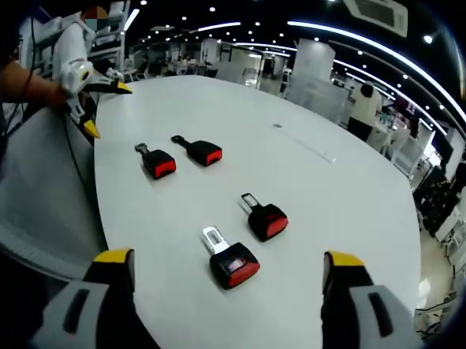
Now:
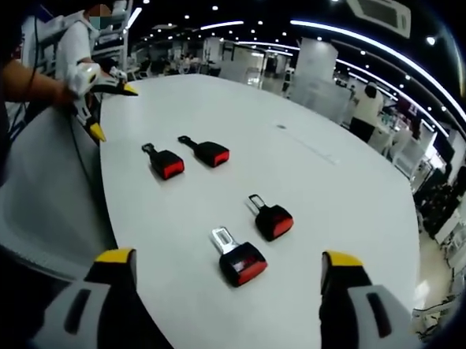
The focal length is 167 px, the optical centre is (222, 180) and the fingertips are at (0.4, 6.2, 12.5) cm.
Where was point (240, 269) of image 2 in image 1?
[232, 271]
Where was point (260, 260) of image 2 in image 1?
[252, 261]
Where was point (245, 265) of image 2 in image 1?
[237, 266]
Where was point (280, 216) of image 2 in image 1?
[274, 215]
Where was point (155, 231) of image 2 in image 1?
[146, 230]
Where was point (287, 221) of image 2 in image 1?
[281, 221]
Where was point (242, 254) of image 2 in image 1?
[233, 254]
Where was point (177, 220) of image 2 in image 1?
[167, 220]
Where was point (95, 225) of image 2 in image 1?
[90, 226]
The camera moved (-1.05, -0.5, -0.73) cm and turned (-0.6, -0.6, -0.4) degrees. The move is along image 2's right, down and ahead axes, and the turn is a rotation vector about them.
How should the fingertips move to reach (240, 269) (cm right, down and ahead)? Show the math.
Same point in image 1: (232, 271)
Lens distortion: too large to triangulate
Depth by eye ~ 17.7 cm
Right of the camera ~ 2.2 cm
Down from the camera ~ 10.6 cm
Offset = (right, down, depth) - fingertips = (2.2, 10.6, 17.7) - (0.4, 6.2, 12.5) = (1.8, 4.4, 5.2) cm
Is that point where the fingertips would close? no
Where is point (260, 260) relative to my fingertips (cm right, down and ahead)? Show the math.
Same point in image 1: (252, 261)
Lens distortion: too large to triangulate
Depth by eye ~ 18.8 cm
Right of the camera ~ 4.8 cm
Down from the camera ~ 10.0 cm
Offset = (right, down, depth) - fingertips = (4.8, 10.0, 18.8) - (0.4, 6.2, 12.5) = (4.4, 3.8, 6.3) cm
Is that point where the fingertips would close? no
